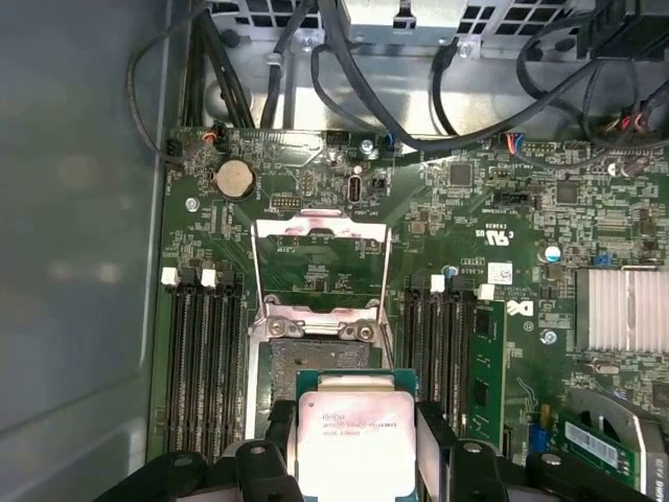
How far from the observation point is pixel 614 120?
0.239 metres

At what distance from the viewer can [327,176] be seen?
0.227 metres

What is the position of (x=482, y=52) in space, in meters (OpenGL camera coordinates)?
(0.090, 0.121, -0.245)

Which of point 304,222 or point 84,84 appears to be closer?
point 84,84

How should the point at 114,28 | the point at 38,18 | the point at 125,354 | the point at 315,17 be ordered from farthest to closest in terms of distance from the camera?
the point at 315,17 > the point at 125,354 > the point at 114,28 > the point at 38,18

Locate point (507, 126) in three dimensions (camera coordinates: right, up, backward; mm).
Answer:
(92, 68, -216)

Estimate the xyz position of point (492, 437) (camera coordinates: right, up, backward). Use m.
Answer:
(0.073, -0.083, -0.188)

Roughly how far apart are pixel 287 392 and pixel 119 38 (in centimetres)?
18.5

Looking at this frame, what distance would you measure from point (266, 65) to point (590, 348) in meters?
0.240

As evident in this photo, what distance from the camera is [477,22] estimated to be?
22.6cm

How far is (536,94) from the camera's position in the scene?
0.216m

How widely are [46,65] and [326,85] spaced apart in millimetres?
148

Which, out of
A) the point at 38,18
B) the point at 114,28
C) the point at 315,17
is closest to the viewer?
the point at 38,18

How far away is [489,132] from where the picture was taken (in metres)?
0.217

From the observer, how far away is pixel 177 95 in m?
0.240

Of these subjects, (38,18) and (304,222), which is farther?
(304,222)

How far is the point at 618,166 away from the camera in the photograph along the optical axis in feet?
0.735

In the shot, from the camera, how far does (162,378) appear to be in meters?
0.220

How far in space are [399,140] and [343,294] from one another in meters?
0.089

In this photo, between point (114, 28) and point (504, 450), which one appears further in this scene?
point (504, 450)

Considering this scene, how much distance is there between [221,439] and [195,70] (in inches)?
8.32

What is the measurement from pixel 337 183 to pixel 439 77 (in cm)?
8.6

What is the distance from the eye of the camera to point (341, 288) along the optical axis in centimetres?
22.3
